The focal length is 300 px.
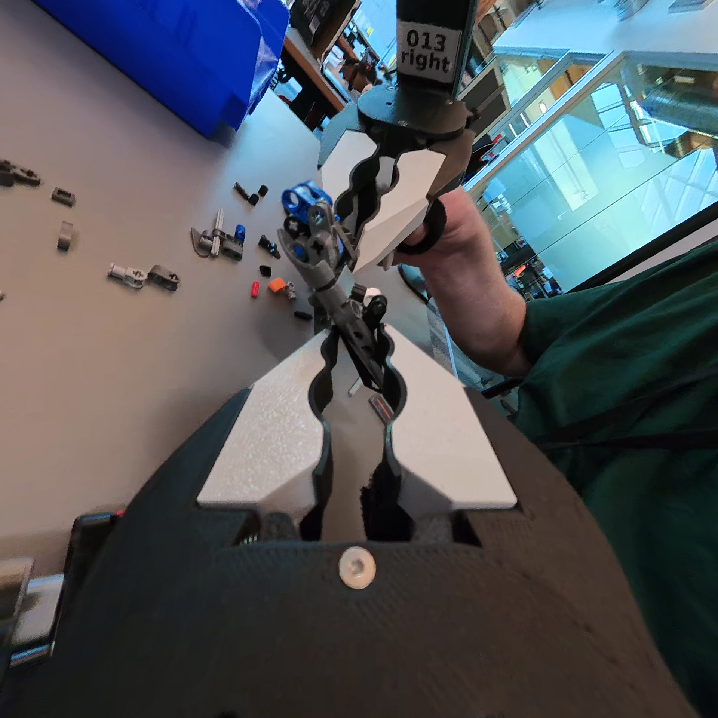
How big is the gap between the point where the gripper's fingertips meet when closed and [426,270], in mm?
184

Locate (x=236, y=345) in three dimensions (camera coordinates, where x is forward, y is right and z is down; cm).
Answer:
(19.5, -7.9, -0.9)

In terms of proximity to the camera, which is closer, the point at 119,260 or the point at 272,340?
the point at 119,260

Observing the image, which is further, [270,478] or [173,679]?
[270,478]

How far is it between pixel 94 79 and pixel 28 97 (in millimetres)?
69

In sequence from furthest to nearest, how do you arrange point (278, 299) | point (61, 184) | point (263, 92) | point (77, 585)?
1. point (263, 92)
2. point (278, 299)
3. point (61, 184)
4. point (77, 585)

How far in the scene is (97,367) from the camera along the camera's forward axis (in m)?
0.136

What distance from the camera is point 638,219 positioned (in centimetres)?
324.9

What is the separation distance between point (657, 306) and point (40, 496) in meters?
0.451

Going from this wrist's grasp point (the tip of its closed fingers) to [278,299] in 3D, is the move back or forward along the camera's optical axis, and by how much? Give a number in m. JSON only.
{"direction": "forward", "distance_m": 0.095}

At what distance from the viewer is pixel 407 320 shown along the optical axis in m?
0.411

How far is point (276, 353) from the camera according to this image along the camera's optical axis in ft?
0.709

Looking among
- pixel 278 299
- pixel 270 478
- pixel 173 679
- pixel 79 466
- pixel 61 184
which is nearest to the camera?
pixel 173 679

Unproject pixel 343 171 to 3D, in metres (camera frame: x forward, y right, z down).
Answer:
(0.173, -0.009, -0.108)

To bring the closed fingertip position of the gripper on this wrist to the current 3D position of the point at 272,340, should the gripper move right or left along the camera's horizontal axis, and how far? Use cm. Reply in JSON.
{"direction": "left", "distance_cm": 6.4}

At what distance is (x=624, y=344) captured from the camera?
11.34 inches

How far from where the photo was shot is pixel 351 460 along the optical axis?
0.216 metres

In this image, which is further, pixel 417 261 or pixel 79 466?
pixel 417 261

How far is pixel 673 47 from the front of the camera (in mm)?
2459

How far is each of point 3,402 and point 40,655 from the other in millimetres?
83

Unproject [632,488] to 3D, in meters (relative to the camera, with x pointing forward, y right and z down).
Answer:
(0.222, 0.202, 0.096)

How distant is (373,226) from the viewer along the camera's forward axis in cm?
15.6

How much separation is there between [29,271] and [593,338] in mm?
435

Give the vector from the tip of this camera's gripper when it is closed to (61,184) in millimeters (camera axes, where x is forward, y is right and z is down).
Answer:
(15, -165, -81)

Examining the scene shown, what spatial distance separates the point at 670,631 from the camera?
7.11 inches

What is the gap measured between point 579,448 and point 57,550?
13.29 inches

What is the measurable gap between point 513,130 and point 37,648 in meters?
5.687
